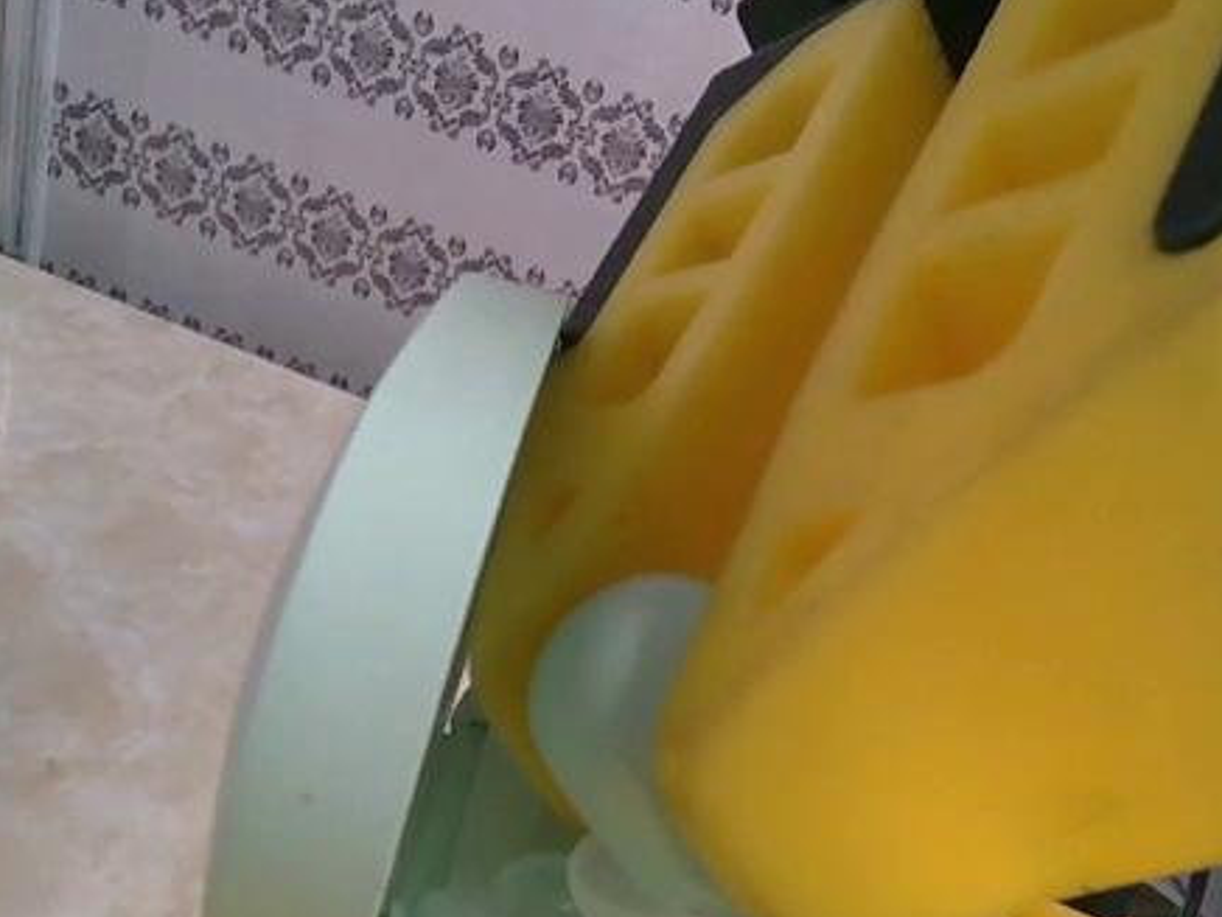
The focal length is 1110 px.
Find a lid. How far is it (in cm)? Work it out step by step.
Pixel: (360, 643)
Opposite edges: (268, 613), (458, 669)
Size in the image = sqrt((458 - 268)**2 + (669 - 613)**2) = 198 px
Physical size ~ 1.1 cm
Distance = focal length * physical size / size in the image = 1110 * 1.1 / 198 = 6.2 cm
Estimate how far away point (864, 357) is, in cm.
6.1
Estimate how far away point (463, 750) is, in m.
0.080
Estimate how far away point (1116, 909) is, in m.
0.522
